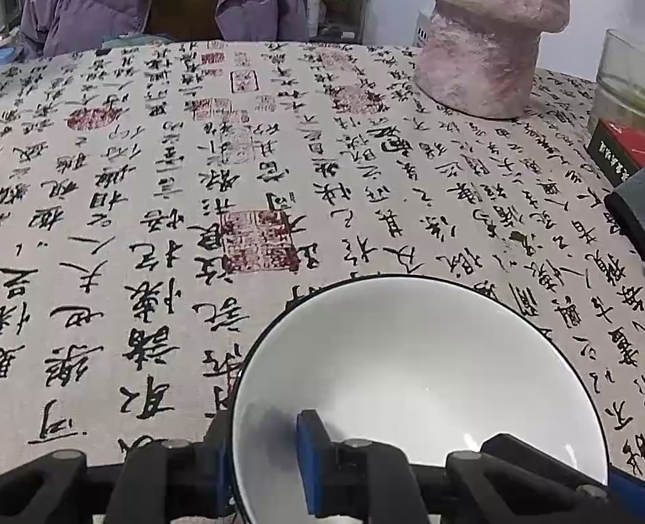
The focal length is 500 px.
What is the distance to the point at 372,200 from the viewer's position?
302 millimetres

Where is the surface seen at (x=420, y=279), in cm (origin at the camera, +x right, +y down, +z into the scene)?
(3.3, 0.6, 16.8)

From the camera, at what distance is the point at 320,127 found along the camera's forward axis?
1.197 ft

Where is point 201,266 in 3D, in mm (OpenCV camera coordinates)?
(-61, 2, 248)

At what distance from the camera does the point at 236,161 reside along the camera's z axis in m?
0.321

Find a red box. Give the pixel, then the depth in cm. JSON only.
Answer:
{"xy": [631, 151], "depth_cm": 35.5}

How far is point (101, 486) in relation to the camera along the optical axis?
0.271 feet

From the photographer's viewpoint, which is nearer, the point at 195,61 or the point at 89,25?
the point at 195,61

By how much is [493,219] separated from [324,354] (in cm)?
19.2

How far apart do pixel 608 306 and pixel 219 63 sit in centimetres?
38.7

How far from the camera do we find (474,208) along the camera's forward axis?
0.305 metres

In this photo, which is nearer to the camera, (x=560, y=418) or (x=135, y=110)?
(x=560, y=418)

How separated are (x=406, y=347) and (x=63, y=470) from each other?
12.2cm

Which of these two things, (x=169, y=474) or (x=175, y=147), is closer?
(x=169, y=474)

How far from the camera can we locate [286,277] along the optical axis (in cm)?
25.0

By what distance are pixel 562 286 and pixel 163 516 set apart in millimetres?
264

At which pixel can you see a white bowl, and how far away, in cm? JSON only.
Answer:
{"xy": [416, 361], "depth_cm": 17.2}

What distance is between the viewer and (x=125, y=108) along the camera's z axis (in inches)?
14.49

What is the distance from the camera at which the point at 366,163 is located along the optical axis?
334 millimetres

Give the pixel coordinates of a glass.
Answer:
(637, 75)

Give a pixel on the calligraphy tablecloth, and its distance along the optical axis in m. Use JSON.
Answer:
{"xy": [136, 227], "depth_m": 0.265}
